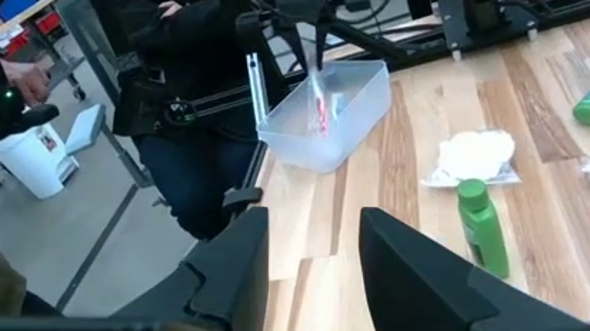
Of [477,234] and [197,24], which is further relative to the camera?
[197,24]

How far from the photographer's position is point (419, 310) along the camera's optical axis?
74 mm

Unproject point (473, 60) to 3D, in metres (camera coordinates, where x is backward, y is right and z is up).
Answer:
(-0.712, 0.271, 0.160)

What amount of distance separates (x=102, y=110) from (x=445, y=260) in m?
1.530

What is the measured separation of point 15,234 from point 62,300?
98.8cm

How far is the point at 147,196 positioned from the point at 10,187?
5.281ft

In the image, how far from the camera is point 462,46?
71.8cm

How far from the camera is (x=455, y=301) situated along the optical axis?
6.5 cm

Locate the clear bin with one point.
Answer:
(349, 114)

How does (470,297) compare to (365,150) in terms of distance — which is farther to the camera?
(365,150)

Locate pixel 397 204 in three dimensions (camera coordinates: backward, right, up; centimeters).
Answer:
(-54.0, 11.7, -4.4)

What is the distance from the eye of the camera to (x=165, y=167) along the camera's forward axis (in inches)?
52.01

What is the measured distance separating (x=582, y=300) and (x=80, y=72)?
4559 mm

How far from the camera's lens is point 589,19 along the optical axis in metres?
0.674

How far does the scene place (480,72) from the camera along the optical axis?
0.680 meters

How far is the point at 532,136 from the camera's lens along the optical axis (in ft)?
1.777

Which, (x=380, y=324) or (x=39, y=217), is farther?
(x=39, y=217)

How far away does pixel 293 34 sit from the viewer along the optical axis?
628 mm
